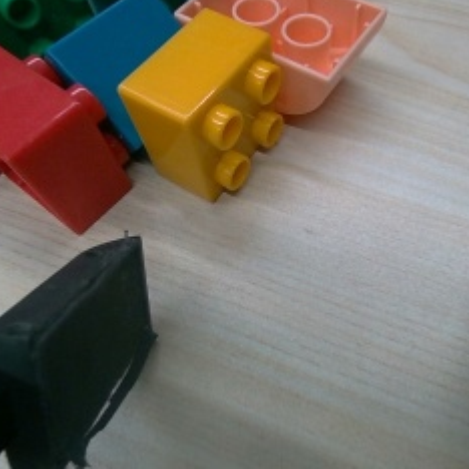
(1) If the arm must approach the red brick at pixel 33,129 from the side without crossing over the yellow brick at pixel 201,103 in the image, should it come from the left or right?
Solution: Left.
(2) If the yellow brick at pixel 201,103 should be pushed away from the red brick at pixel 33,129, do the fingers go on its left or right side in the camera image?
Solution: Left.
